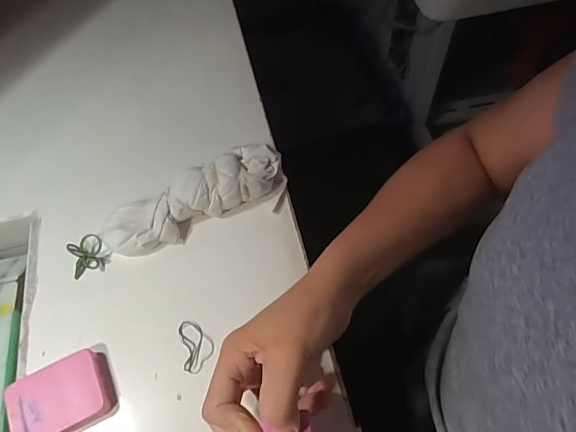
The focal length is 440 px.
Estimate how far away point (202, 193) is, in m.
0.395
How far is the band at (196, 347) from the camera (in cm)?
37.0
